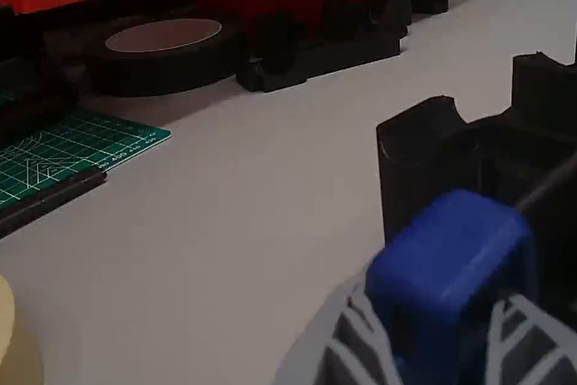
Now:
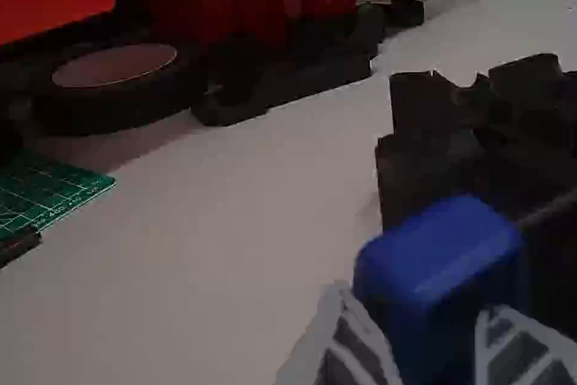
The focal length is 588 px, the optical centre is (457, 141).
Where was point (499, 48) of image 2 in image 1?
[517, 37]
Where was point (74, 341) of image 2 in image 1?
[146, 257]
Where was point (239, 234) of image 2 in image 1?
[289, 177]
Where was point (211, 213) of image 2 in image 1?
[262, 160]
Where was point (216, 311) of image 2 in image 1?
[273, 235]
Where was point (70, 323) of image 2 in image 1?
[140, 243]
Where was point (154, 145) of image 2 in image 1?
[203, 106]
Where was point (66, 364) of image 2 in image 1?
[140, 274]
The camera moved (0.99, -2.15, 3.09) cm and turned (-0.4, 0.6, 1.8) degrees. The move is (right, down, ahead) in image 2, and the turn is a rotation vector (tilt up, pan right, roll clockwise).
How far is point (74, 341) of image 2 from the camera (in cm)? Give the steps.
Same point in image 1: (146, 257)
Lens distortion: too large to triangulate
Estimated depth ≈ 18.6 cm
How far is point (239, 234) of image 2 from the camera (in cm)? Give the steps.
Same point in image 1: (289, 177)
Lens distortion: small
With the camera's turn undone = (289, 177) rotated by (0.4, -0.6, -1.8) degrees = (284, 178)
Disparity in y = 178 − 234 = -56 px
Pixels from centre = 178 − 141 = 37 px
Depth = (focal length × move down − pixels from centre × move ahead) ÷ disparity = (588 × (-2.15) − 37 × 3.09) ÷ (-56) = (-1264.2 − 114.33) ÷ (-56) = -1378.53 ÷ (-56) = 24.6 cm
